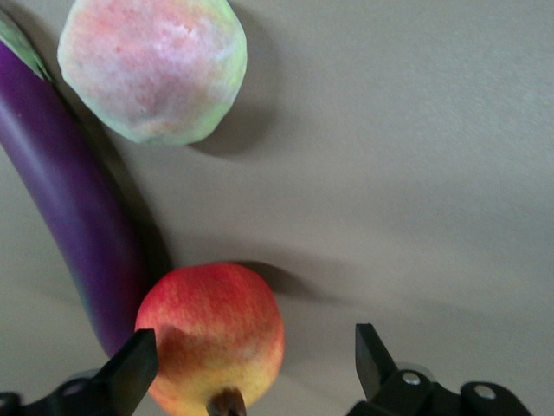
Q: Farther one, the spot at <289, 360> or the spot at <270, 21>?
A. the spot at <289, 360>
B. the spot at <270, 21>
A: A. the spot at <289, 360>
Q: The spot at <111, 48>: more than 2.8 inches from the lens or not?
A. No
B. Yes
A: B. Yes
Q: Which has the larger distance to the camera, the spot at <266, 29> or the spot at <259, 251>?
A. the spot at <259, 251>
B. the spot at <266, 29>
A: A. the spot at <259, 251>
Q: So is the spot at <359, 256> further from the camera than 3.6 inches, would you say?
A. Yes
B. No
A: A. Yes
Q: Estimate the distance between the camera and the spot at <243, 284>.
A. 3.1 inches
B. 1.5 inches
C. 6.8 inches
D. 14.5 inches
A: C. 6.8 inches
